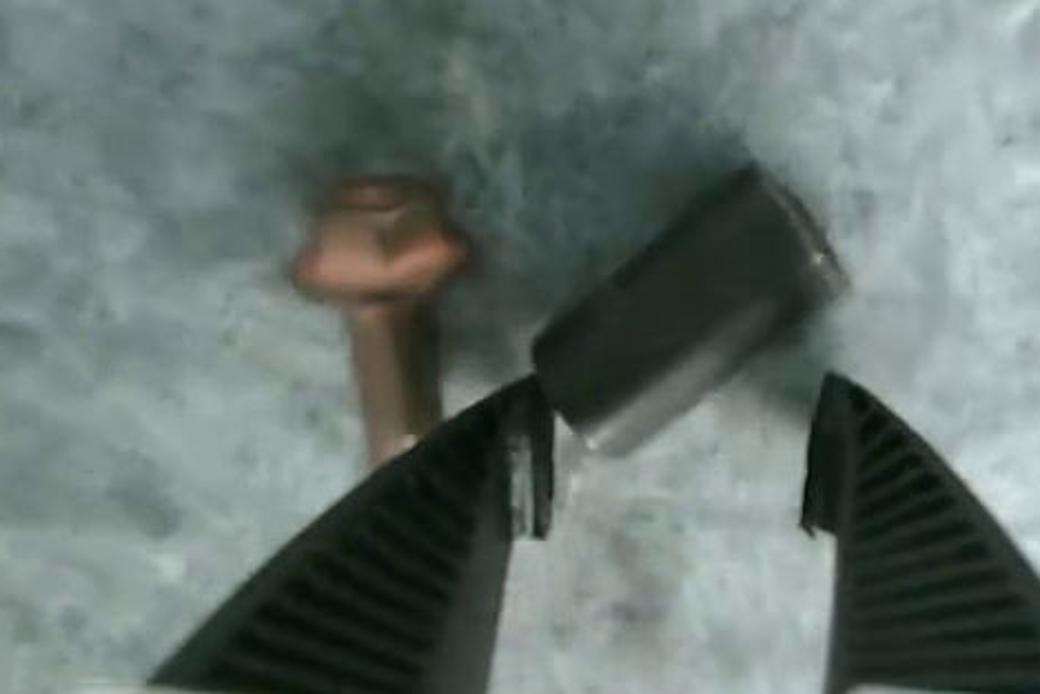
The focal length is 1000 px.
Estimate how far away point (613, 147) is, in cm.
11.6
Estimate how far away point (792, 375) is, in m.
0.123
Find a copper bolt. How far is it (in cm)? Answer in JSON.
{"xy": [382, 287], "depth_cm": 12.0}
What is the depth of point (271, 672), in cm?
7.9
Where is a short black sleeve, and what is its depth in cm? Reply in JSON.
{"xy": [684, 304], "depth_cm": 11.2}
